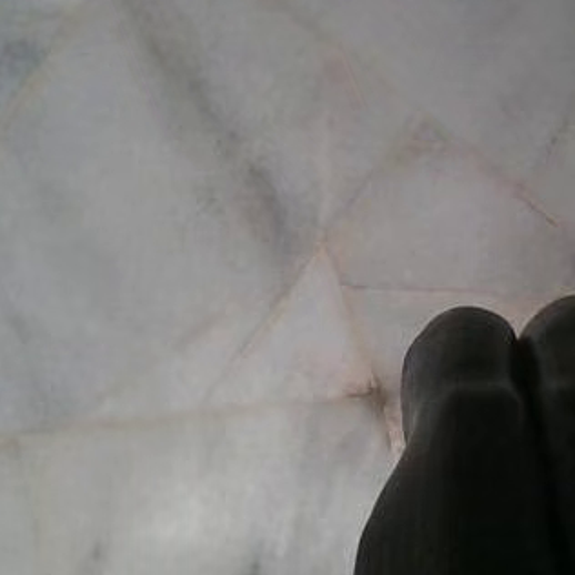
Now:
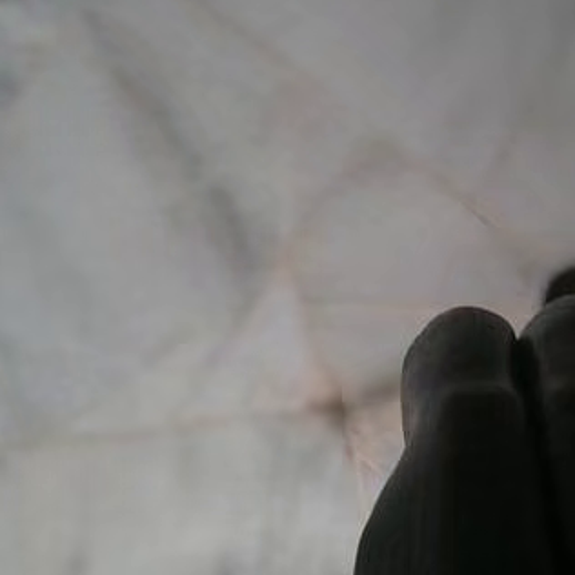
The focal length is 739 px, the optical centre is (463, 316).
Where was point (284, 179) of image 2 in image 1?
[326, 160]
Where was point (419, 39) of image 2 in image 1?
[470, 20]
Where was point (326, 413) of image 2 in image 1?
[364, 400]
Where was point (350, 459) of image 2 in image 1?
[388, 447]
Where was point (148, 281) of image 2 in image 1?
[178, 262]
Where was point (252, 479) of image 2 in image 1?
[284, 467]
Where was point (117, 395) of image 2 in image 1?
[142, 380]
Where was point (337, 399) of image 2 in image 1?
[376, 386]
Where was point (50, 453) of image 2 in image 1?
[68, 440]
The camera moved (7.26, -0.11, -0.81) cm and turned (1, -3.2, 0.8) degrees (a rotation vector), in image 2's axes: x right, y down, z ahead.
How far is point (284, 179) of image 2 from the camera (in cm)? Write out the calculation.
Match in image 1: (326, 160)
Lens distortion: small
Corrected for the turn = (326, 160) rotated by (-1, 3.2, -0.8) degrees = (367, 176)
Parallax in x = 367 - 284 = 83 px
Pixels from centre = 367 - 463 = -96 px
Depth = (focal length · move right - pixels from centre · move ahead) / parallax = (739 · 7.26 - (-96) · (-0.81)) / 83 = (5365.14 - 77.76) / 83 = 5287.38 / 83 = 63.7 cm
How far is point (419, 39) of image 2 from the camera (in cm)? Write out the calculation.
Match in image 1: (470, 20)
Lens distortion: small
Corrected for the turn = (470, 20) rotated by (-1, 3.2, -0.8) degrees = (507, 34)
Parallax in x = 507 - 419 = 88 px
Pixels from centre = 507 - 463 = 44 px
Depth = (focal length · move right - pixels from centre · move ahead) / parallax = (739 · 7.26 - 44 · (-0.81)) / 88 = (5365.14 - (-35.64)) / 88 = 5400.78 / 88 = 61.4 cm
